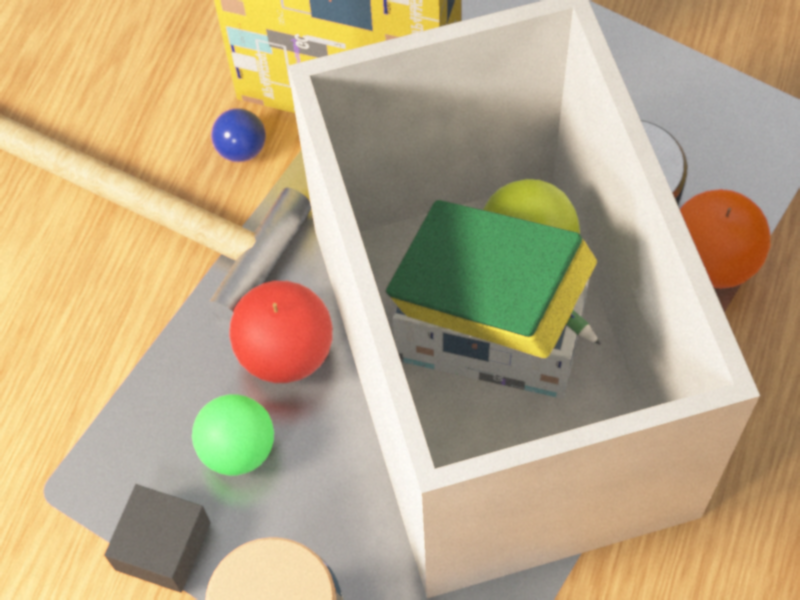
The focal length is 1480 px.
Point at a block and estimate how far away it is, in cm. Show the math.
Pixel: (158, 538)
Endpoints: (140, 579), (174, 497)
Apparent span = √((174 − 140)² + (579 − 497)²) = 89 px
Actual span ≈ 6.0 cm
Distance from the camera = focal length × actual span / apparent span = 1480 × 6.0 / 89 = 99.8 cm
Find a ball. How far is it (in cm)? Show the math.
Pixel: (238, 135)
Endpoints: (211, 135), (265, 135)
Apparent span = 265 − 211 = 54 px
Actual span ≈ 4.2 cm
Distance from the camera = focal length × actual span / apparent span = 1480 × 4.2 / 54 = 115.1 cm
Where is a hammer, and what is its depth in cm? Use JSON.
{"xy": [172, 211], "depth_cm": 113.1}
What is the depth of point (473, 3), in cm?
124.1
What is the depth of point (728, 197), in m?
1.076
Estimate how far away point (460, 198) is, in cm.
114.2
